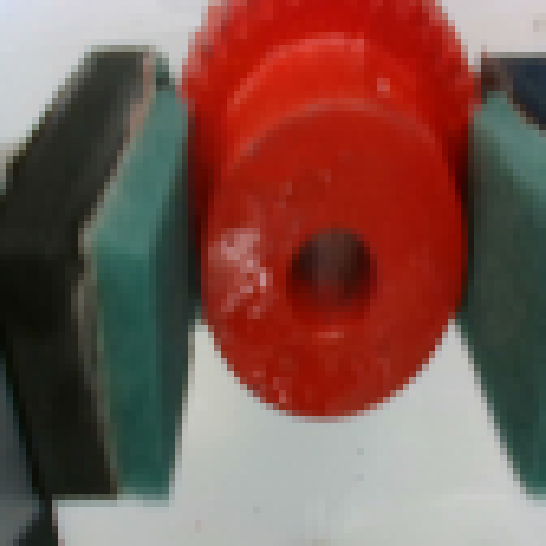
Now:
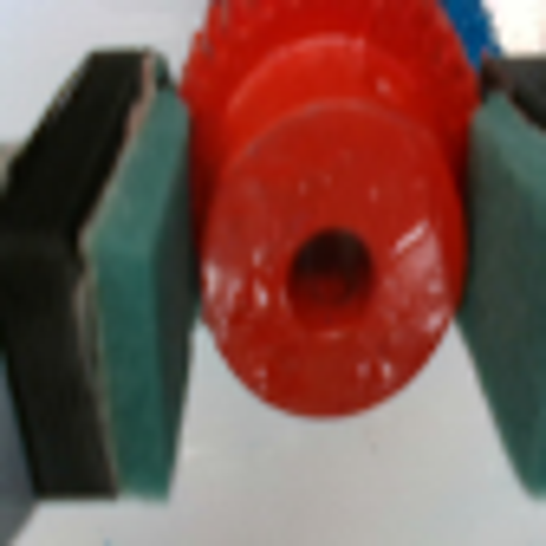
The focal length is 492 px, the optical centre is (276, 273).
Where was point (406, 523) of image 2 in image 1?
out of view
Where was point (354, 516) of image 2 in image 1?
out of view
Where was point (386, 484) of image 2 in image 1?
out of view
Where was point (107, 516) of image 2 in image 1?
out of view
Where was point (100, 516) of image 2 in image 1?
out of view
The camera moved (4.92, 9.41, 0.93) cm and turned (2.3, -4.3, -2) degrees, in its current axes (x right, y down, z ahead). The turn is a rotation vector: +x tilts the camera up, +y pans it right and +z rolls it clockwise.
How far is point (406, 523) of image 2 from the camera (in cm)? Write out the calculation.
In image 1: out of view, so can't triangulate
Depth by eye ~ 34.6 cm
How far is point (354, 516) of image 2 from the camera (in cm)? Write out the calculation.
In image 1: out of view, so can't triangulate
Depth by eye ~ 34.3 cm
